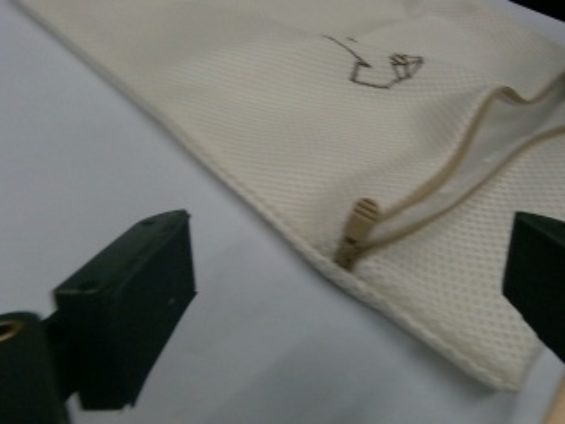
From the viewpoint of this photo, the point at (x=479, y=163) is 19.5cm away.
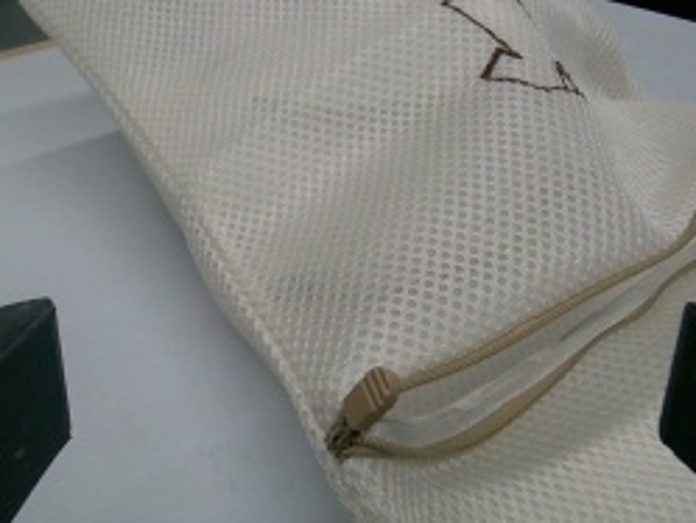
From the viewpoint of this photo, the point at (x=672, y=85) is 39.3cm away.
